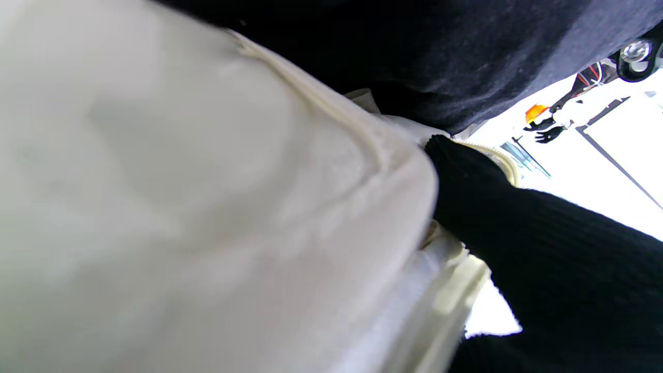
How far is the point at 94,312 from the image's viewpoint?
62mm

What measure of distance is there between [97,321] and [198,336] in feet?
0.074

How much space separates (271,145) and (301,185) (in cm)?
1.5

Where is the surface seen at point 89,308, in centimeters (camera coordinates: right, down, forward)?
(-5.5, 2.8, 6.2)

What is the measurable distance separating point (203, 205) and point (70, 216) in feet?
0.101

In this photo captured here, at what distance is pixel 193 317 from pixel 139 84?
0.067 m

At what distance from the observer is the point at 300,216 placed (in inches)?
3.00

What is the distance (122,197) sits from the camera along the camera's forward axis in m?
0.073

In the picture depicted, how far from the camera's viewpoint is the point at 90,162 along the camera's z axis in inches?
2.91

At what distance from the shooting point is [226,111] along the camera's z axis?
83mm

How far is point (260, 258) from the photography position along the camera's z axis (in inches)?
2.80

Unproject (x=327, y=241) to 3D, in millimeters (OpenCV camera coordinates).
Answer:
(-2, 15, 73)

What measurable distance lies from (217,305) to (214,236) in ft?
0.057

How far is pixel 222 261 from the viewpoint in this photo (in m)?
0.070

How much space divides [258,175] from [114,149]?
0.040 m

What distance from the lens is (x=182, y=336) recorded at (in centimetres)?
6.1

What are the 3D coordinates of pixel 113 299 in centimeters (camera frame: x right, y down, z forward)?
(-5.1, 2.6, 6.4)

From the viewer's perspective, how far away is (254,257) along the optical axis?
7.1 cm
